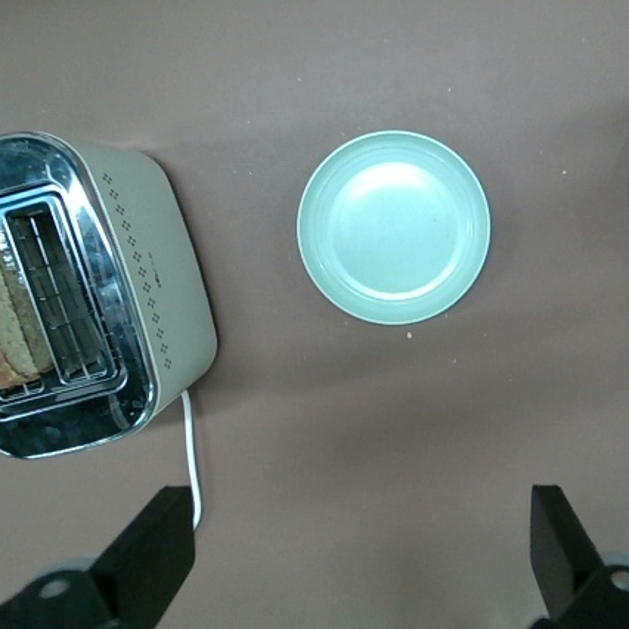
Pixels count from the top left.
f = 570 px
[request] Which way should the gripper drift, left or right, to steer clear of the toaster?
A) left
B) right
[reply] B)
[request] In the camera view, which side of the toaster, left or right, faces away from the gripper?
A) left
B) right
[reply] A)
